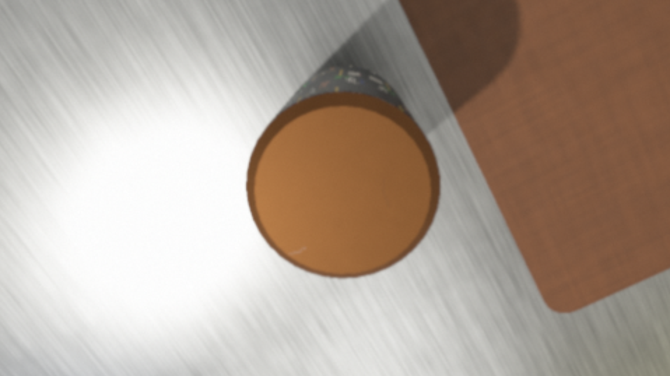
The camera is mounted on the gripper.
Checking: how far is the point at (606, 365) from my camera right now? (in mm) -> 327 millimeters.
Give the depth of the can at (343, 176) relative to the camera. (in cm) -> About 16.7 centimeters.
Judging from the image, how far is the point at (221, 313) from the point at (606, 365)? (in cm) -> Just about 24.9 centimeters.
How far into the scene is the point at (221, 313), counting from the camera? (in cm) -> 32.3 centimeters, roughly.
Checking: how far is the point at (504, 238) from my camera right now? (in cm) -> I'd say 30.2 centimeters.
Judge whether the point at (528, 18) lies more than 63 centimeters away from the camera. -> No.
